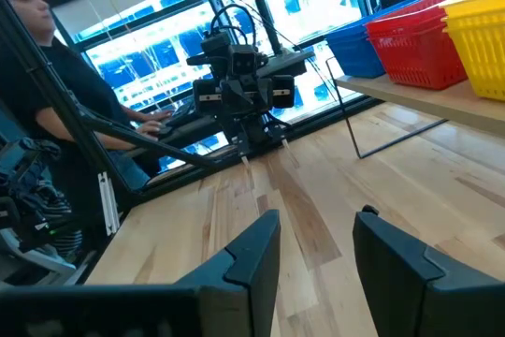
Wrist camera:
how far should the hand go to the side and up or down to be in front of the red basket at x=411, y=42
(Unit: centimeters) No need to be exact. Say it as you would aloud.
right: ten centimetres; up: seven centimetres
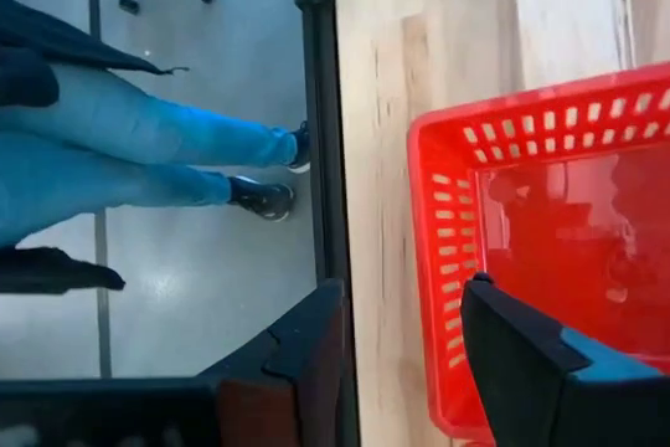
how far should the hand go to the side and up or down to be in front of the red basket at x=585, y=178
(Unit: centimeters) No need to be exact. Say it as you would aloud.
right: eight centimetres; up: one centimetre
